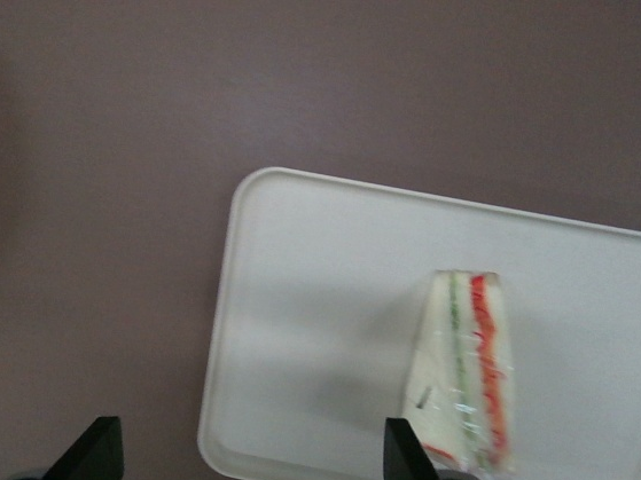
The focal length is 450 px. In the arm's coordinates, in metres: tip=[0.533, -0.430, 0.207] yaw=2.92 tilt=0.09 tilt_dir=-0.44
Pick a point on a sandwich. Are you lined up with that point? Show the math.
Sandwich: at (470, 367)
Where the gripper would land: (295, 307)
Offset right in the image ≈ 0.130 m
Offset up in the image ≈ -0.036 m
Image right, in the arm's axes = (cos(yaw), sin(yaw)) = (cos(2.92), sin(2.92)) = (-0.976, 0.220)
Image up, in the arm's axes = (-sin(yaw), cos(yaw)) = (-0.220, -0.976)
Move = offset right × image right + offset up × image up = 0.130 × (-0.976, 0.220) + (-0.036) × (-0.220, -0.976) = (-0.119, 0.064) m
Target = tip + move = (0.533, -0.430) + (-0.119, 0.064) = (0.414, -0.366) m
Distance to move = √((-0.119)² + 0.064²) = 0.135 m
Lined up (within 0.02 m)? 0.135 ≥ 0.02, so no
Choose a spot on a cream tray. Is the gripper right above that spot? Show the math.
Cream tray: at (310, 298)
Where the gripper would land: (295, 307)
Offset right in the image ≈ 0.012 m
Offset up in the image ≈ 0.008 m
Image right, in the arm's axes = (cos(yaw), sin(yaw)) = (cos(2.92), sin(2.92)) = (-0.976, 0.220)
Image up, in the arm's axes = (-sin(yaw), cos(yaw)) = (-0.220, -0.976)
Move = offset right × image right + offset up × image up = 0.012 × (-0.976, 0.220) + 0.008 × (-0.220, -0.976) = (-0.013, -0.005) m
Target = tip + move = (0.533, -0.430) + (-0.013, -0.005) = (0.520, -0.435) m
Distance to move = √((-0.013)² + (-0.005)²) = 0.014 m
Lined up (within 0.02 m)? 0.014 < 0.02, so yes
